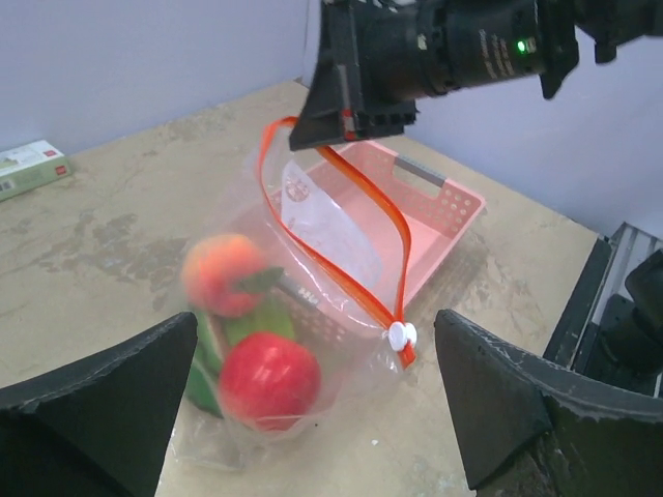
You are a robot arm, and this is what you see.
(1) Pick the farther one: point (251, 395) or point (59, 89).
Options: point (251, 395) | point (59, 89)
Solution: point (59, 89)
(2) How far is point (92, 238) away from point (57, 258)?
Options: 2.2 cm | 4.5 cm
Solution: 4.5 cm
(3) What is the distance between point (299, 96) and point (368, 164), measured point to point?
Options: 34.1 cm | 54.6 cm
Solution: 34.1 cm
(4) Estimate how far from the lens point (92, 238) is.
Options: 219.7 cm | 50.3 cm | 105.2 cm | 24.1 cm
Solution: 50.3 cm
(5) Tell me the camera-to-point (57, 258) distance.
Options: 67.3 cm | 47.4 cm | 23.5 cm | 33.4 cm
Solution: 47.4 cm
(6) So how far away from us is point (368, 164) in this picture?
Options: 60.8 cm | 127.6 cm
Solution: 60.8 cm
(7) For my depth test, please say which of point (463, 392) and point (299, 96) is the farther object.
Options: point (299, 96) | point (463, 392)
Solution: point (299, 96)
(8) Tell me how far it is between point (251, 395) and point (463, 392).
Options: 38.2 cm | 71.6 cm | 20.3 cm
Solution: 20.3 cm
